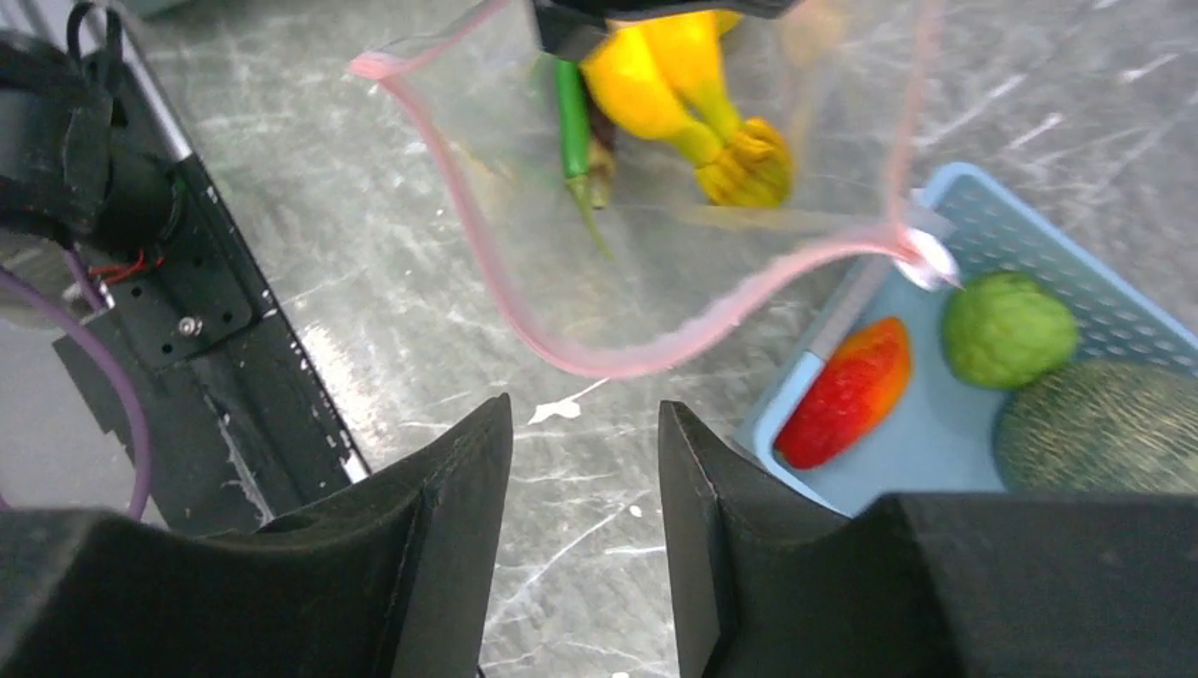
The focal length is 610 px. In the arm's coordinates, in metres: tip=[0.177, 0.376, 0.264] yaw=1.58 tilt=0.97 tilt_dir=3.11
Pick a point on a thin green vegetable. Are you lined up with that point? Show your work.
Thin green vegetable: at (567, 78)
Where the gripper would land if it went straight down: (582, 403)
Offset right in the picture ≈ -0.008 m
Offset up in the picture ≈ 0.172 m
Picture right, in the arm's axes = (cos(yaw), sin(yaw)) = (cos(1.58), sin(1.58)) = (-0.009, 1.000)
Picture up, in the arm's axes = (-sin(yaw), cos(yaw)) = (-1.000, -0.009)
Move = offset right × picture right + offset up × picture up = -0.008 × (-0.009, 1.000) + 0.172 × (-1.000, -0.009) = (-0.172, -0.010) m
Goal = tip + move = (0.177, 0.376) + (-0.172, -0.010) = (0.005, 0.366) m
Length of the move = √((-0.172)² + (-0.010)²) = 0.172 m
Lined up (within 0.02 m)? 0.172 ≥ 0.02, so no
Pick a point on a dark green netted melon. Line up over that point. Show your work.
Dark green netted melon: at (1095, 430)
Where the gripper would land if it went straight down: (582, 403)
Offset right in the picture ≈ 0.276 m
Offset up in the picture ≈ -0.016 m
Picture right, in the arm's axes = (cos(yaw), sin(yaw)) = (cos(1.58), sin(1.58)) = (-0.009, 1.000)
Picture up, in the arm's axes = (-sin(yaw), cos(yaw)) = (-1.000, -0.009)
Move = offset right × picture right + offset up × picture up = 0.276 × (-0.009, 1.000) + (-0.016) × (-1.000, -0.009) = (0.014, 0.276) m
Goal = tip + move = (0.177, 0.376) + (0.014, 0.276) = (0.191, 0.652) m
Length of the move = √(0.014² + 0.276²) = 0.276 m
Lined up before the move (within 0.02 m)? 0.276 ≥ 0.02, so no
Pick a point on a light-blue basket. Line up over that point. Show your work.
Light-blue basket: at (926, 452)
Where the gripper would land if it went straight down: (582, 403)
Offset right in the picture ≈ 0.234 m
Offset up in the picture ≈ -0.035 m
Picture right, in the arm's axes = (cos(yaw), sin(yaw)) = (cos(1.58), sin(1.58)) = (-0.009, 1.000)
Picture up, in the arm's axes = (-sin(yaw), cos(yaw)) = (-1.000, -0.009)
Move = offset right × picture right + offset up × picture up = 0.234 × (-0.009, 1.000) + (-0.035) × (-1.000, -0.009) = (0.033, 0.234) m
Goal = tip + move = (0.177, 0.376) + (0.033, 0.234) = (0.210, 0.610) m
Length of the move = √(0.033² + 0.234²) = 0.236 m
Lined up before the move (within 0.02 m)? 0.236 ≥ 0.02, so no
